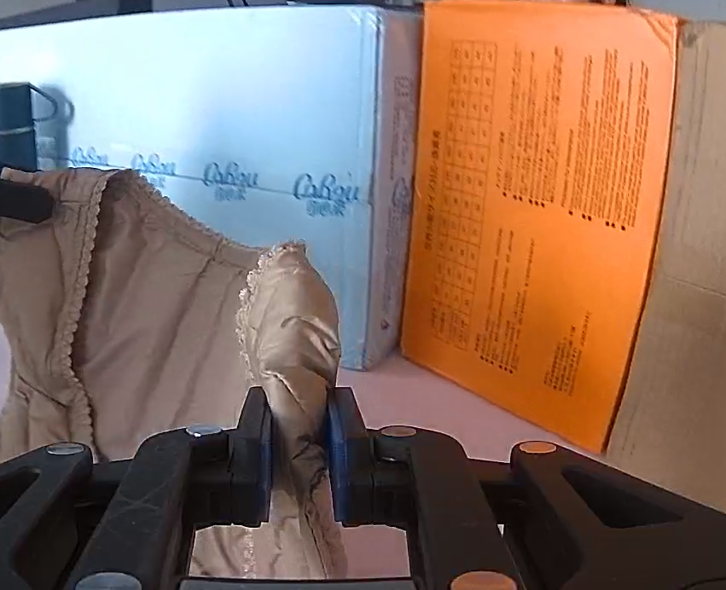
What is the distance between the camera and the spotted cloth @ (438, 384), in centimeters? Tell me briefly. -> The camera can't see the spotted cloth from here.
Find the pink table. Give the pixel, then the depth in centimeters. -> (442, 406), 46.9 centimeters
